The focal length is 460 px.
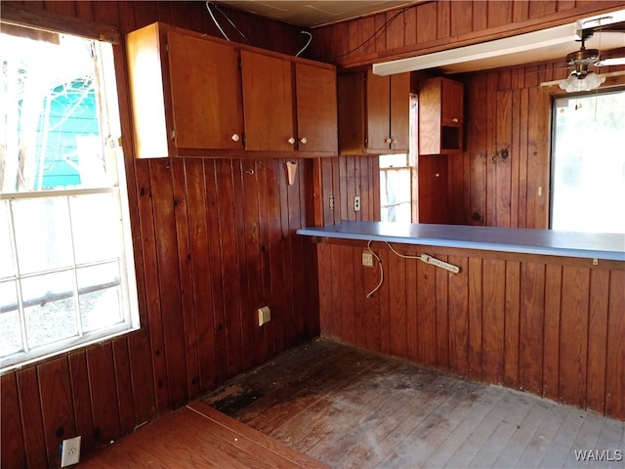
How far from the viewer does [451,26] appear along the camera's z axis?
8.11 feet

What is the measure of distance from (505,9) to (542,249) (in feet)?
3.94

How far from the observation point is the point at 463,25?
2.43 m

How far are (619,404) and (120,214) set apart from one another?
266 cm

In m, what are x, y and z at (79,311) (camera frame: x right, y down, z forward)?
(-1.11, 0.36, 2.20)

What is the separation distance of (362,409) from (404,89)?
222 cm

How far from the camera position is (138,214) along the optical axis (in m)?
2.32

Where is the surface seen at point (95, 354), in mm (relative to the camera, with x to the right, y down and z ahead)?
(-1033, 568, 2199)

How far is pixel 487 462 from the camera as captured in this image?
2.02 meters

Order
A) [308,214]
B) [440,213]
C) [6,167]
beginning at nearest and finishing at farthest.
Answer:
1. [6,167]
2. [308,214]
3. [440,213]

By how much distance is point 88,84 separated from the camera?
220cm

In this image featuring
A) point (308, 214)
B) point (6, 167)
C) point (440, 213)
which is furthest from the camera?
point (440, 213)

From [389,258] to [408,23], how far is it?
142cm

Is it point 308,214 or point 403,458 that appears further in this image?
point 308,214

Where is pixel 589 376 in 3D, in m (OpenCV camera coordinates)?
(1.42, 0.73, 2.38)

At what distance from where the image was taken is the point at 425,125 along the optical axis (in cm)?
444

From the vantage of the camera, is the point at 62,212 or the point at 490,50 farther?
the point at 490,50

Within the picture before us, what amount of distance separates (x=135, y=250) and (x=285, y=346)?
4.51ft

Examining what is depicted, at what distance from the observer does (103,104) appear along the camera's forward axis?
7.30 feet

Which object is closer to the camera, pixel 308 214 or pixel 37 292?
pixel 37 292

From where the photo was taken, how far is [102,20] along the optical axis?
2.12m

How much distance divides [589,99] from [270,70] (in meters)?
3.34

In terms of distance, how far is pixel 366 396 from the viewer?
263cm
